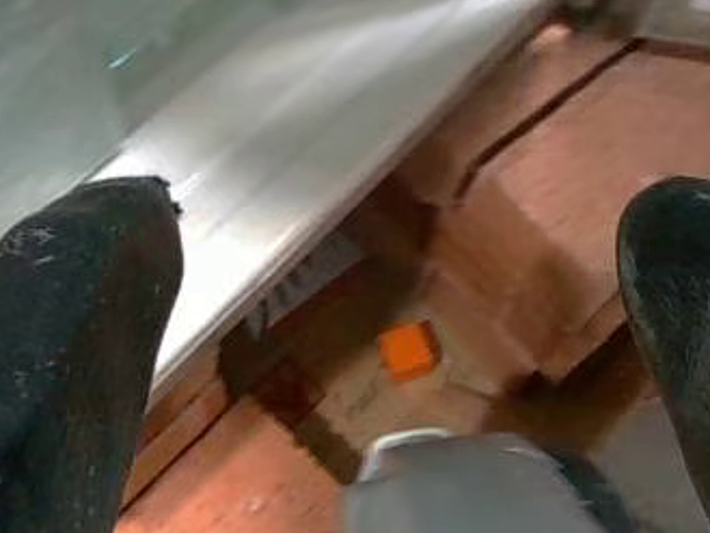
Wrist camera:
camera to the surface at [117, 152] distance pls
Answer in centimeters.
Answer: 37.4 cm, roughly.
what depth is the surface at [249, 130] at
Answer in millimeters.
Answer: 387 mm from the camera.
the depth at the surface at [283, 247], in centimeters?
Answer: Estimated at 37.1 cm.
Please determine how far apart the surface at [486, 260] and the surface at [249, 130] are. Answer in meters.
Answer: Looks like 0.188 m.
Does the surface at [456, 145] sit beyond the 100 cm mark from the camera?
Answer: no
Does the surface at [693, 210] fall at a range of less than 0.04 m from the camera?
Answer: no
